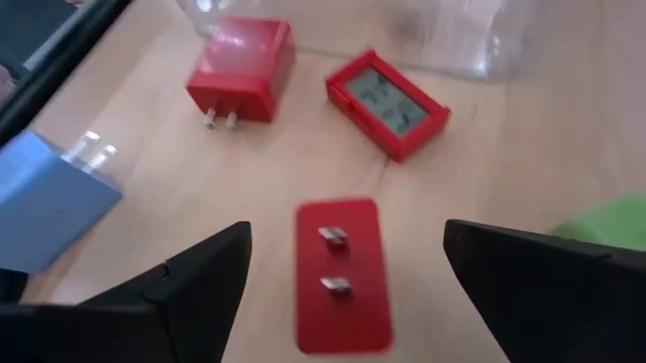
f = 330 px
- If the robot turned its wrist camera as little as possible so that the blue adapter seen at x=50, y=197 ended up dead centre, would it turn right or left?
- left
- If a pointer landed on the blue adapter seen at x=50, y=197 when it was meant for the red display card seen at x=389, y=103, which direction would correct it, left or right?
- right
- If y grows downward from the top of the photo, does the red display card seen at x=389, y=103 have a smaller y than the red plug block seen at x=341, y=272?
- yes
